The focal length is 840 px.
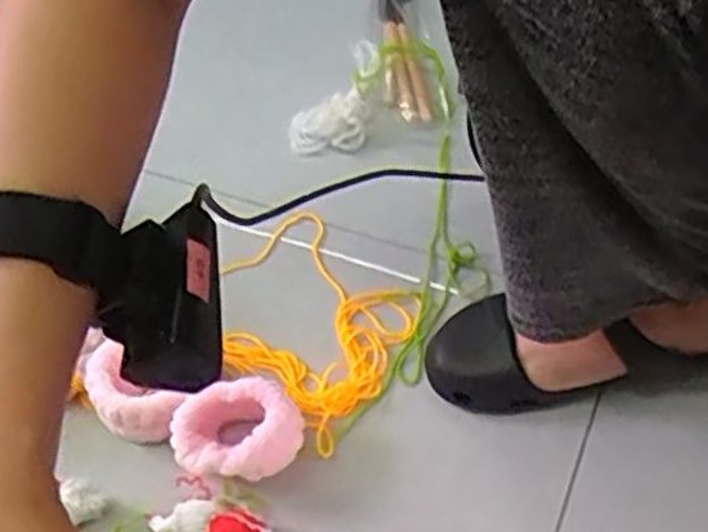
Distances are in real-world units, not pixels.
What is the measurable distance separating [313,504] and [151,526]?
100 millimetres

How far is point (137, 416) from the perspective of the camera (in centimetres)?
54.3

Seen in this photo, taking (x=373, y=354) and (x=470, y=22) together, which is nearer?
(x=470, y=22)

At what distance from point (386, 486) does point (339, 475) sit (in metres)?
0.032

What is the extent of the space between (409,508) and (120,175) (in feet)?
1.015

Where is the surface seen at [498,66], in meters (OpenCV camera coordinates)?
(0.056, -0.078, 0.328)

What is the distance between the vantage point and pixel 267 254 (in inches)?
26.04

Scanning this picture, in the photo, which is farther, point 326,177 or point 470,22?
point 326,177

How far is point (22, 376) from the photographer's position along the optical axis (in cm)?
26.9

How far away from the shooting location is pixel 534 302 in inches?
17.86

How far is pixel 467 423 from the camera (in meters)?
0.564

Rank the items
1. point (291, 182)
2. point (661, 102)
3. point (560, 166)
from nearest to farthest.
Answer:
point (661, 102), point (560, 166), point (291, 182)

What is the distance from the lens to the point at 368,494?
1.772 feet

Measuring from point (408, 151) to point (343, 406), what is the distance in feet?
0.883

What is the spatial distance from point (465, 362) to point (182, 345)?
0.291m

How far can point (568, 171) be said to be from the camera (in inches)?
14.74

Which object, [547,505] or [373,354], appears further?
[373,354]

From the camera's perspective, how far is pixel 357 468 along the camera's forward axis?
1.806ft

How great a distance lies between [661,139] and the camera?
0.316 meters

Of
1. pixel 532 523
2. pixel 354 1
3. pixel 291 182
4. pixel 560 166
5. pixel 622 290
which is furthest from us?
pixel 354 1

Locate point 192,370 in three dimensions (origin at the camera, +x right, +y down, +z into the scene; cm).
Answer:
(-5.9, 3.8, 31.0)

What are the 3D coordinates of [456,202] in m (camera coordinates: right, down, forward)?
(0.081, -0.050, 0.662)

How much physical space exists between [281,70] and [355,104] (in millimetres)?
94
